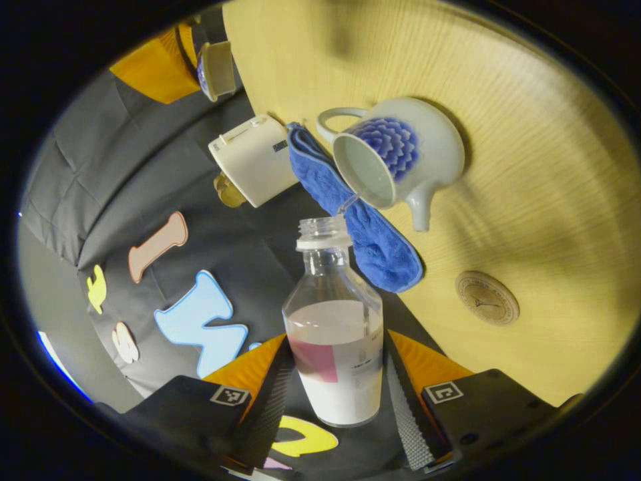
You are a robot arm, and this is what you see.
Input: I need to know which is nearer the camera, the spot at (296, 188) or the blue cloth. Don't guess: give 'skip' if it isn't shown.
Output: The blue cloth
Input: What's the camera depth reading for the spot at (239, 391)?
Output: 6.3 centimeters
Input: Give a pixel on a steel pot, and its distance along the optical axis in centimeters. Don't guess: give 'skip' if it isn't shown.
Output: skip
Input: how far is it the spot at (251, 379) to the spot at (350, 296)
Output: 7.0 centimeters
